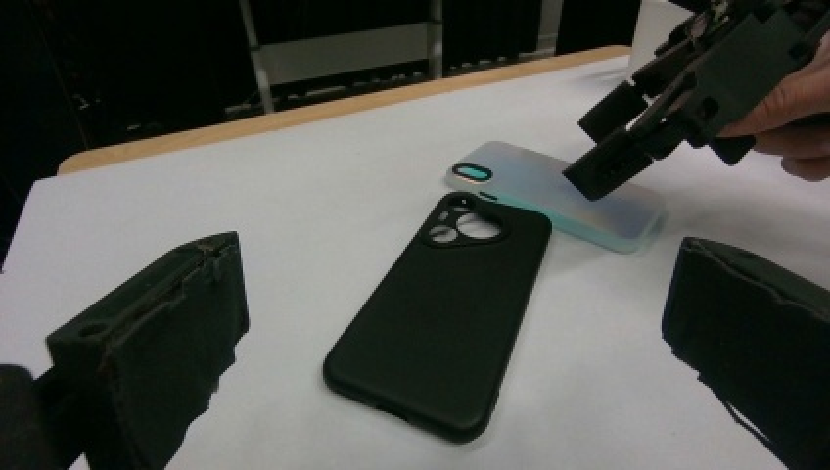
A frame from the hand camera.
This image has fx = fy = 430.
the black case observed depth (cm) ... 21.5
the black case aperture needed (cm) ... 7.5
